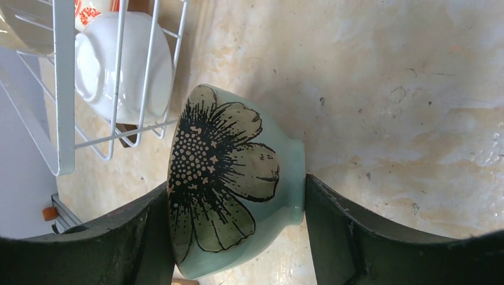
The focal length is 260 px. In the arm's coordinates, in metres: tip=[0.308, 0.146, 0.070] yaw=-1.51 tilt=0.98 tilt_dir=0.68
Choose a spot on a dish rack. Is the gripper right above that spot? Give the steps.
Dish rack: pixel (65, 109)
Going straight down, the gripper lands at: (296, 164)
Offset right in the picture ≈ -0.106 m
Offset up in the picture ≈ 0.040 m
Picture right, in the arm's axes = (cos(yaw), sin(yaw)) = (cos(-1.51), sin(-1.51)) = (0.061, -0.998)
Picture up, in the arm's axes = (-sin(yaw), cos(yaw)) = (0.998, 0.061)
Move = offset right × picture right + offset up × picture up = -0.106 × (0.061, -0.998) + 0.040 × (0.998, 0.061) = (0.033, 0.108) m
Goal = tip + move = (0.308, 0.146) + (0.033, 0.108) = (0.341, 0.254) m
Distance to move = √(0.033² + 0.108²) = 0.113 m
Lined up (within 0.02 m)? 0.113 ≥ 0.02, so no
